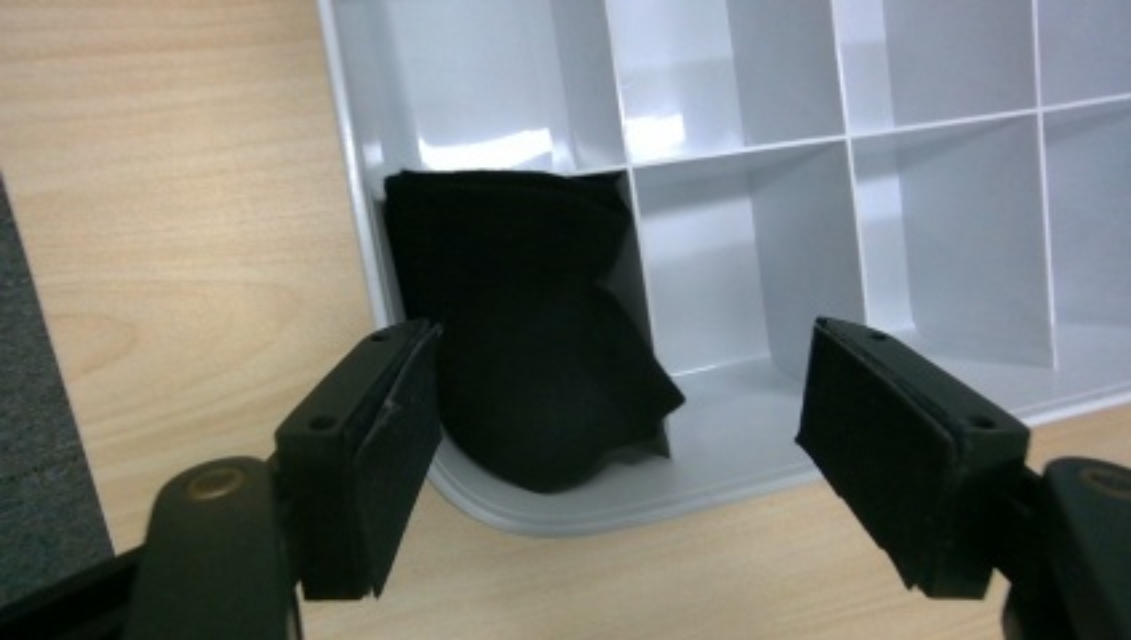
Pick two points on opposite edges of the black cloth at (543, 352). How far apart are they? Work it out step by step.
Physical span ≈ 7.6 cm
Edge pixels: (491, 172), (580, 480)
Span in the image = √((580 - 491)² + (480 - 172)²) = 321 px
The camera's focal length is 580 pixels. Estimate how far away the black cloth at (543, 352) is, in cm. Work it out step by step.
Distance from the camera = focal length × physical span / span in the image = 580 × 7.6 / 321 = 13.7 cm
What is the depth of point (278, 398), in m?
0.184
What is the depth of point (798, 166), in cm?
17.2
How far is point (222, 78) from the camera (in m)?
0.172
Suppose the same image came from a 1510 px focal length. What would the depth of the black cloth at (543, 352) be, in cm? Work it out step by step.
Distance from the camera = focal length × physical span / span in the image = 1510 × 7.6 / 321 = 35.8 cm
